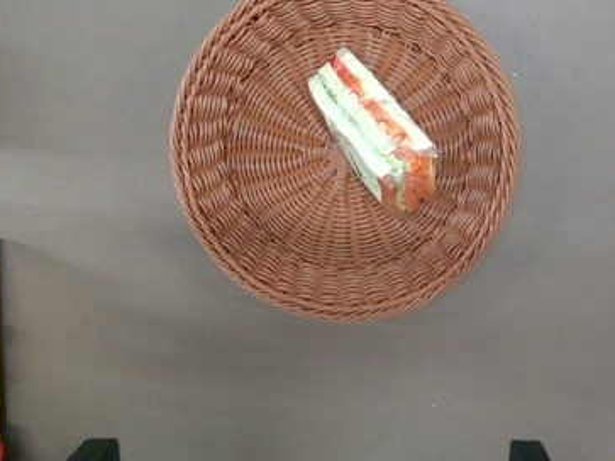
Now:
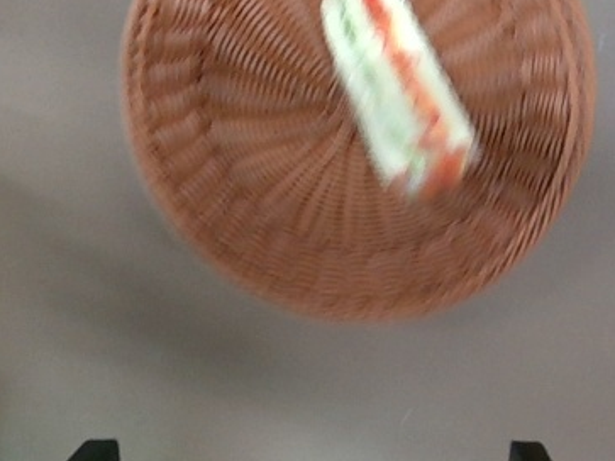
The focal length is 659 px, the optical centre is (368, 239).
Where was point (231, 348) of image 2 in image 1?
[279, 375]
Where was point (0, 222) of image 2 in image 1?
[79, 304]
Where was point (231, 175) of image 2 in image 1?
[260, 225]
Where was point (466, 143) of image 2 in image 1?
[430, 150]
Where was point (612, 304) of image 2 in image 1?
[576, 272]
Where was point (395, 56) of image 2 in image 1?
[368, 103]
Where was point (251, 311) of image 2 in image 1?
[291, 338]
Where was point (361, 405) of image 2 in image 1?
[395, 404]
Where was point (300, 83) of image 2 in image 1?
[302, 145]
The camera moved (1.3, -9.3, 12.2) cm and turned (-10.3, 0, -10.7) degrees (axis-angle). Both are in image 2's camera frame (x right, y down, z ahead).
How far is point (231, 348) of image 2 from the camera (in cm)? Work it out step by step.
Same point in image 1: (279, 375)
Lens distortion: small
Without the rotation = (279, 375) rotated by (10.3, 0, 10.7) degrees = (268, 237)
Parallax in y = 237 − 348 = -111 px
Pixels from centre = 237 − 239 = -2 px
Depth = (focal length × move down − pixels from centre × move ahead) ÷ parallax = (659 × (-9.3) − (-2) × 12.2) ÷ (-111) = (-6128.7 − (-24.4)) ÷ (-111) = -6104.3 ÷ (-111) = 55.0 cm
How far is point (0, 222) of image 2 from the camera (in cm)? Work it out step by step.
Same point in image 1: (79, 304)
Lens distortion: small
Without the rotation = (79, 304) rotated by (10.3, 0, 10.7) degrees = (81, 131)
Parallax in y = 131 − 222 = -91 px
Pixels from centre = 131 − 239 = -108 px
Depth = (focal length × move down − pixels from centre × move ahead) ÷ parallax = (659 × (-9.3) − (-108) × 12.2) ÷ (-91) = (-6128.7 − (-1317.6)) ÷ (-91) = -4811.1 ÷ (-91) = 52.9 cm
